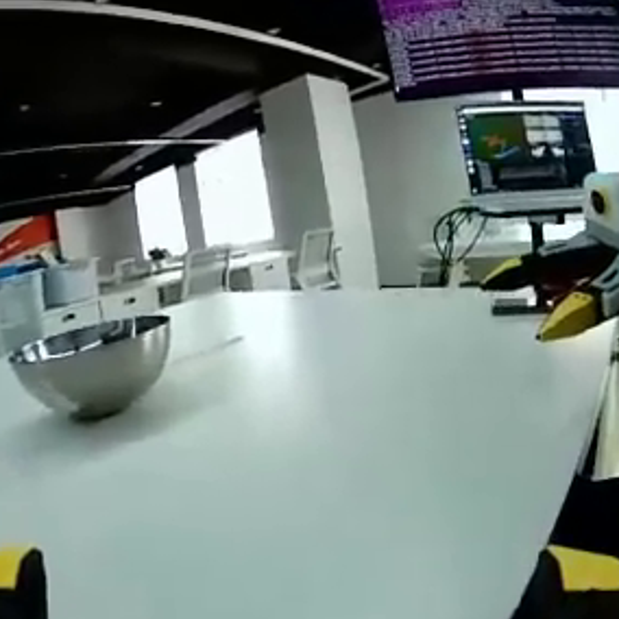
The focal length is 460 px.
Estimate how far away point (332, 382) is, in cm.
50.2
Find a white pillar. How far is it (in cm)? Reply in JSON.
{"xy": [312, 164], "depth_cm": 441.6}
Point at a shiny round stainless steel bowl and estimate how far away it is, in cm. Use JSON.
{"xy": [94, 371], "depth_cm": 42.3}
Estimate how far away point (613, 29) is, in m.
0.69
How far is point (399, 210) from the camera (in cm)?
500.3
